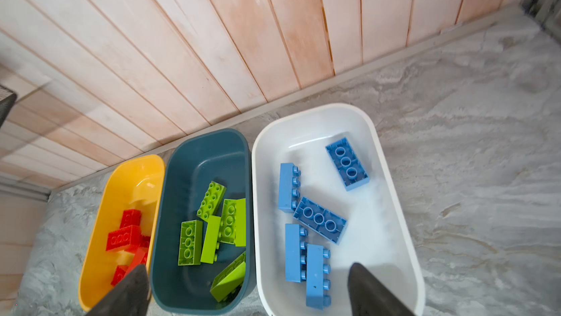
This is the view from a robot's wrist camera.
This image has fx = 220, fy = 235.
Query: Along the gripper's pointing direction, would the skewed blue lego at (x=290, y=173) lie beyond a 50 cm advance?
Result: No
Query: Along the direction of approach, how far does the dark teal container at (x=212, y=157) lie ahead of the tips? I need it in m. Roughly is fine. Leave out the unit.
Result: 0.33
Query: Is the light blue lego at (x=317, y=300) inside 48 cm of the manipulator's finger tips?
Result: Yes
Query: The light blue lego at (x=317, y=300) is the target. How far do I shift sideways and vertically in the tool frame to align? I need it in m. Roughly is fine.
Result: 0.08 to the right, then 0.17 down
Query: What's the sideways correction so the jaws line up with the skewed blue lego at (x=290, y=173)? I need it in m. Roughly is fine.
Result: 0.06 to the right
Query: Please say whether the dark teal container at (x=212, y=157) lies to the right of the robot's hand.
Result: No
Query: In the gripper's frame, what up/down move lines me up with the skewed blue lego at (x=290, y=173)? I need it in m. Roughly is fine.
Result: 0.09 down
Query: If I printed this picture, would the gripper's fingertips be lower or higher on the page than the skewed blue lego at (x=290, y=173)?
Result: Lower
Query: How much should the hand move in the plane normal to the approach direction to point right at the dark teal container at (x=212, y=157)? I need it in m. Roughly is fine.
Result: 0.08 to the left, then 0.13 down
